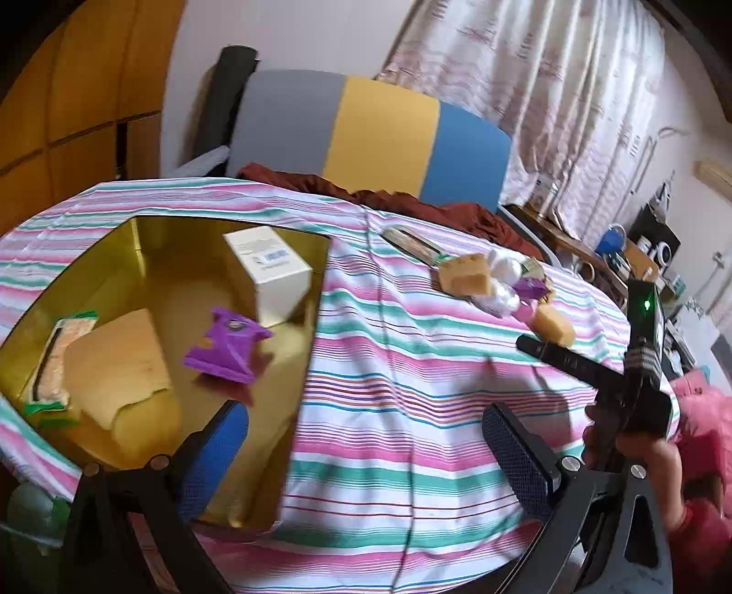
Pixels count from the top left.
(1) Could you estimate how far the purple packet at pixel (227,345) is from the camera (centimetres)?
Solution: The purple packet at pixel (227,345) is at a depth of 18.1 cm.
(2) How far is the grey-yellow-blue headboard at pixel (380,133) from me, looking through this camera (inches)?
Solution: The range from the camera to the grey-yellow-blue headboard at pixel (380,133) is 34.0 in.
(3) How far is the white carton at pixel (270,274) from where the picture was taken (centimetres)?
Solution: The white carton at pixel (270,274) sits 21.8 cm from the camera.
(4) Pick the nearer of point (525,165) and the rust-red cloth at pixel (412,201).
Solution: Point (525,165) and the rust-red cloth at pixel (412,201) differ in depth, and the closer of them is the rust-red cloth at pixel (412,201).
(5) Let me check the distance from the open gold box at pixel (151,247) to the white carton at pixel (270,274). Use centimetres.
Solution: The real-world distance between the open gold box at pixel (151,247) and the white carton at pixel (270,274) is approximately 22.0 cm.
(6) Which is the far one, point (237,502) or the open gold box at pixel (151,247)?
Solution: Looking at point (237,502) and the open gold box at pixel (151,247), the one further back is the open gold box at pixel (151,247).
